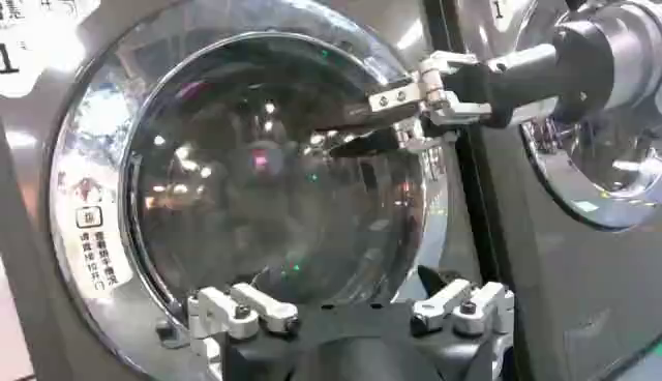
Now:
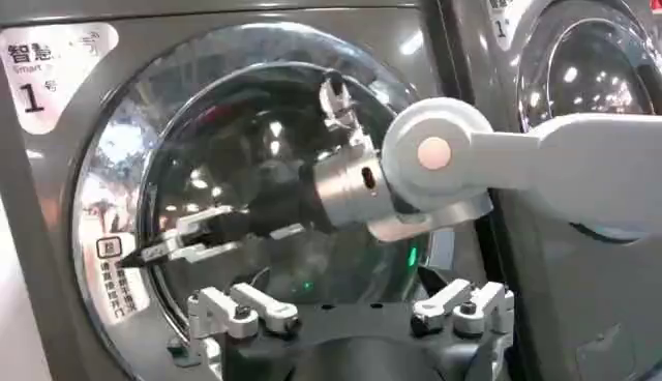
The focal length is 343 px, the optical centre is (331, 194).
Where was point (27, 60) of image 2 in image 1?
[1, 18]
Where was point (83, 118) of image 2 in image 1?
[61, 82]
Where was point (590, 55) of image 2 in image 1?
hidden
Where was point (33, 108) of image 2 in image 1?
[8, 69]
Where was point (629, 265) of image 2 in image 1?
[621, 257]
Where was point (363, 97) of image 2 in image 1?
[359, 74]
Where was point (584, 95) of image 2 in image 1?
hidden
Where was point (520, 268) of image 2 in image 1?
[513, 258]
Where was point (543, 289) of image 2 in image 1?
[535, 278]
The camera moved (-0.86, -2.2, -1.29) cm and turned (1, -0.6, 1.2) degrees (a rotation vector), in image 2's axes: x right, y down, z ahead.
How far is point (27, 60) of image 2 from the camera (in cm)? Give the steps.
Same point in image 1: (1, 18)
Lens distortion: small
With the camera's turn undone = (1, 18) rotated by (-1, 0.6, -1.2) degrees = (7, 34)
Shift in y = 34 - 60 = -26 px
Pixels from centre = 34 - 194 = -160 px
Depth = (focal length * move down - pixels from centre * move ahead) / shift = (343 * (-2.2) - (-160) * (-1.29)) / (-26) = (-754.6 - 206.4) / (-26) = -961 / (-26) = 37.0 cm
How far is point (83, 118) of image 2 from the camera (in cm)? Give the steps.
Same point in image 1: (61, 82)
Lens distortion: small
With the camera's turn undone = (61, 82) rotated by (-1, 0.6, -1.2) degrees = (66, 95)
Shift in y = 95 - 118 = -23 px
Pixels from centre = 95 - 194 = -99 px
Depth = (focal length * move down - pixels from centre * move ahead) / shift = (343 * (-2.2) - (-99) * (-1.29)) / (-23) = (-754.6 - 127.71) / (-23) = -882.31 / (-23) = 38.4 cm
